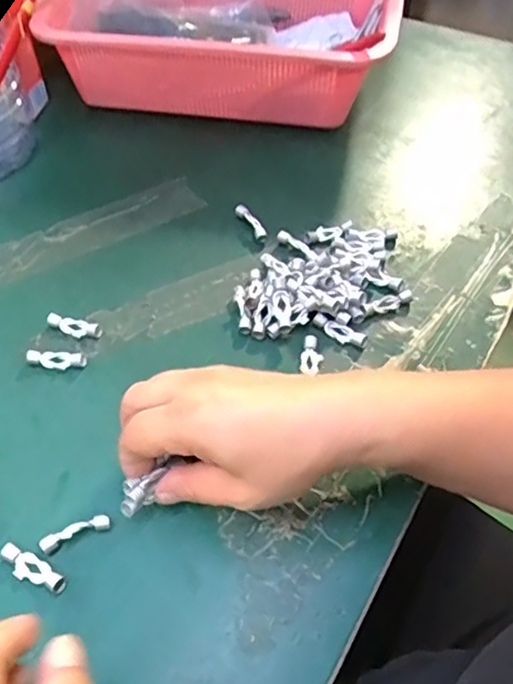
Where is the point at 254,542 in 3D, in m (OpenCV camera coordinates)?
(-0.001, 0.105, 0.314)

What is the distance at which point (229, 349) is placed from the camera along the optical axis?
39.3 cm

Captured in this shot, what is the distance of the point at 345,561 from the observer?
0.309 metres

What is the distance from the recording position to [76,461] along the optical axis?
0.338 meters

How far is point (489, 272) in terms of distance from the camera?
0.445 metres

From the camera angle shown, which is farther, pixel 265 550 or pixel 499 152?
pixel 499 152

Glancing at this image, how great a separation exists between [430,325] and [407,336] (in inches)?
0.70

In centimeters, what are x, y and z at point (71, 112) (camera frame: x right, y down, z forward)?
(-16.9, -20.8, 55.1)

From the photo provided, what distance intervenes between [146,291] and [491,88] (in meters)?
0.389

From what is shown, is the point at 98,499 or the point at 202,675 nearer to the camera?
the point at 202,675

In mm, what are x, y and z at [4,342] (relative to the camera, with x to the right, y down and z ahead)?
(-168, 0, 390)

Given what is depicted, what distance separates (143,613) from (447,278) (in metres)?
0.301

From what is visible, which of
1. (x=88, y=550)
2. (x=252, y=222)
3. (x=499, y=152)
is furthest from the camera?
(x=499, y=152)

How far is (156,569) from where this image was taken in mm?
303

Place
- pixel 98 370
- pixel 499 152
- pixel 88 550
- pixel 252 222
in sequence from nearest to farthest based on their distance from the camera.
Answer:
1. pixel 88 550
2. pixel 98 370
3. pixel 252 222
4. pixel 499 152

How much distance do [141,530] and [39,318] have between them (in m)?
0.169

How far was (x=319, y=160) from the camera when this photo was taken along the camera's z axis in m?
0.520

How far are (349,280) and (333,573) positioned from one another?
0.200 meters

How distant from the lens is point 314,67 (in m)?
0.470

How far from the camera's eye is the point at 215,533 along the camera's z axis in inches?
12.46

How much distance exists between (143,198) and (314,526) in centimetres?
29.9

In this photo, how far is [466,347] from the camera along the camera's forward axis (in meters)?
0.401

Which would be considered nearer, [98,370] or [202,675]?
[202,675]
